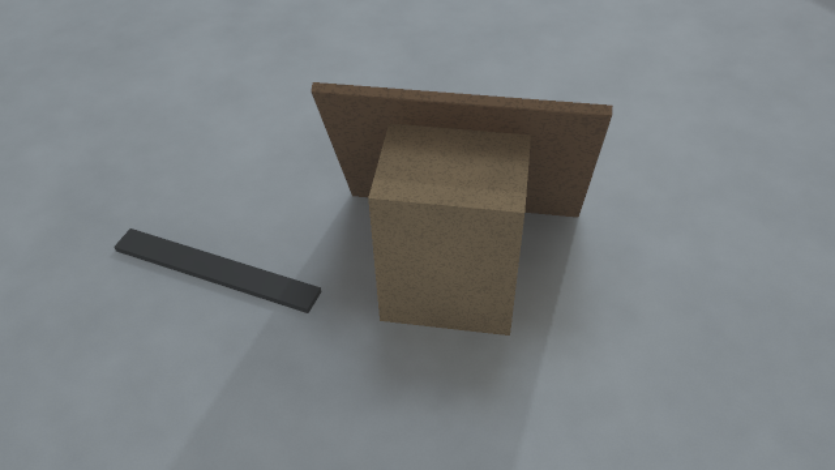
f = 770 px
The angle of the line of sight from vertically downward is 43 deg.
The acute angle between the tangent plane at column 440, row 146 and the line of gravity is 90 deg.
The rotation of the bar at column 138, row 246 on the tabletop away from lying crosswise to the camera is 22 deg.
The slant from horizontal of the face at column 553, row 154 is 67 deg.
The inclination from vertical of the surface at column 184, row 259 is 90 deg.
